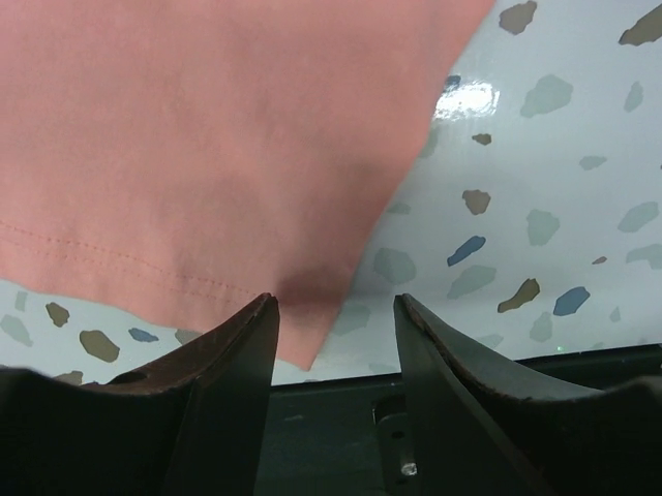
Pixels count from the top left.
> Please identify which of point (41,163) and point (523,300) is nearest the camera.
Point (41,163)
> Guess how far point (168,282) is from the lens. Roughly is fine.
16 cm
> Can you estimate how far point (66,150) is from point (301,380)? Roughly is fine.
13 cm
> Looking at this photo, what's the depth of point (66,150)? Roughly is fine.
13 cm
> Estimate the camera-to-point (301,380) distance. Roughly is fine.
19 cm
